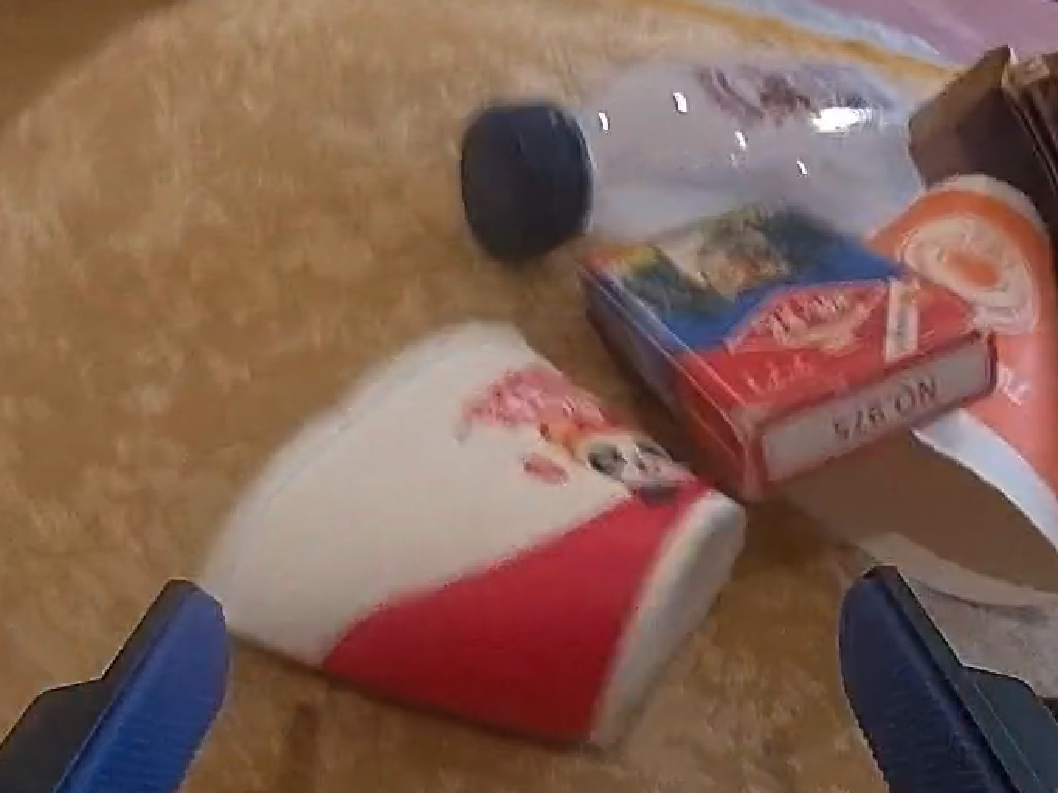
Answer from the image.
If the robot picked up the box located at [782, 342], would it need to carry it left or right to reach the red-and-white cup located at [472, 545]?
A) right
B) left
B) left
The red-and-white cup stays where it is. Does the box located at [782, 342] need to move up or down in the image to get there?
A) up
B) down
B) down
Please say whether the red-and-white cup is too wide for gripper fingers that open to 4 cm.
A) No
B) Yes
B) Yes
